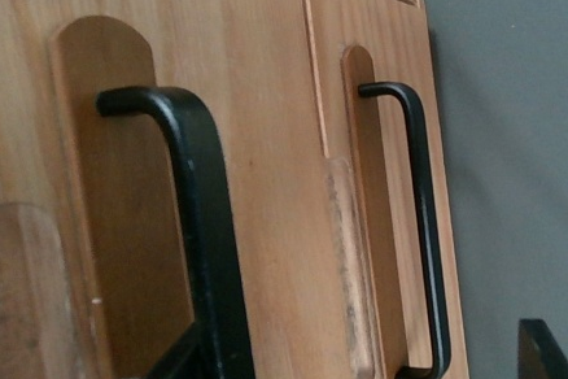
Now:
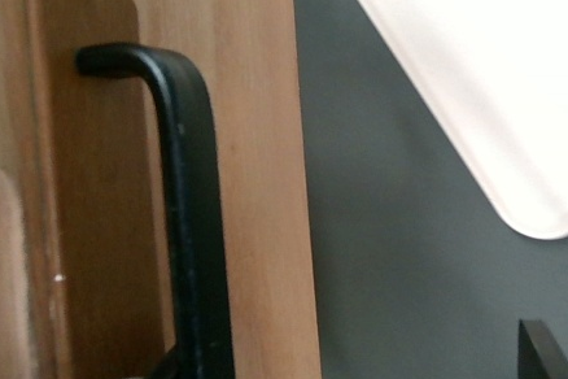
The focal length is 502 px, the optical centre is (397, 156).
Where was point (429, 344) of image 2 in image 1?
out of view
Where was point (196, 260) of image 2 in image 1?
on the gripper
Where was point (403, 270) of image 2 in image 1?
out of view
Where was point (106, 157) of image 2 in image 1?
moved
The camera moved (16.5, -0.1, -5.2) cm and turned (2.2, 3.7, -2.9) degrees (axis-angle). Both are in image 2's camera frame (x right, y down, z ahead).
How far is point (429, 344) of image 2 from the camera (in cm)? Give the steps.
Same point in image 1: out of view, so can't triangulate
Depth ≈ 39.1 cm
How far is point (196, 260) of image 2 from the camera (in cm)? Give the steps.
Same point in image 1: it moves with the camera, so can't triangulate
Depth ≈ 11.2 cm
